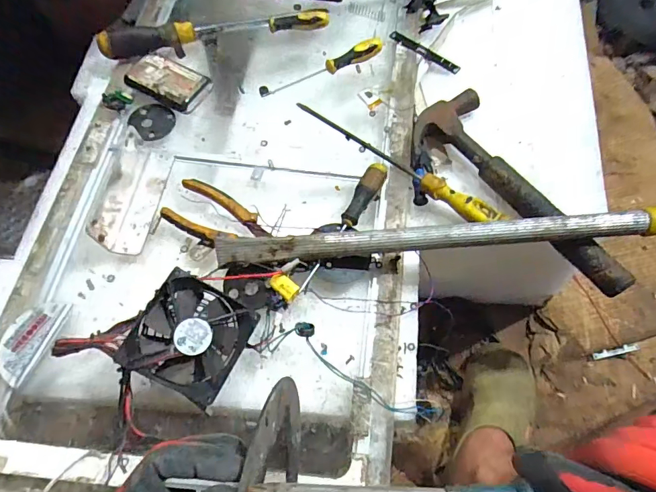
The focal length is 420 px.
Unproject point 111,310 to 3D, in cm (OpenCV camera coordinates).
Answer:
(-21.9, 6.6, 44.4)

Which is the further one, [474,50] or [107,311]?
[474,50]

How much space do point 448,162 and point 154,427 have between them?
43.2cm

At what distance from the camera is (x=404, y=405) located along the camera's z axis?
1.363ft

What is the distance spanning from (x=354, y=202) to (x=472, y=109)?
21.0cm

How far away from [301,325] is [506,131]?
359mm

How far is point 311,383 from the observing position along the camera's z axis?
16.16 inches

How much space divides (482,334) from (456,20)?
496 mm

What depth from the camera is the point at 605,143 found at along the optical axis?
0.920 m

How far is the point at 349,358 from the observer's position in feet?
1.368

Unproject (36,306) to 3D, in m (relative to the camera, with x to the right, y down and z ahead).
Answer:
(-0.293, 0.061, 0.445)

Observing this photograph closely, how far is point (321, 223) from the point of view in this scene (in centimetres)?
47.6

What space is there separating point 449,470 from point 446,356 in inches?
6.83

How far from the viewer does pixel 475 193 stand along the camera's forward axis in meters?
0.498

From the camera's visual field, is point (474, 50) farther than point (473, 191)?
Yes

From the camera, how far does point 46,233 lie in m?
0.482

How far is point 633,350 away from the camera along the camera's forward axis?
67.0cm

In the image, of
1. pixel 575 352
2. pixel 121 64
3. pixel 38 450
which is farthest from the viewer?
pixel 575 352

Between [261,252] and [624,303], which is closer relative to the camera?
[261,252]

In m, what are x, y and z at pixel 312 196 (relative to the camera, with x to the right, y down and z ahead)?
(-0.017, -0.058, 0.493)

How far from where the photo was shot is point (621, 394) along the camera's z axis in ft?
2.152

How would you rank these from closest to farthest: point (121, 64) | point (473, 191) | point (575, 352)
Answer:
point (473, 191) → point (121, 64) → point (575, 352)

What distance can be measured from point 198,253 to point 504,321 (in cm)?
51.1
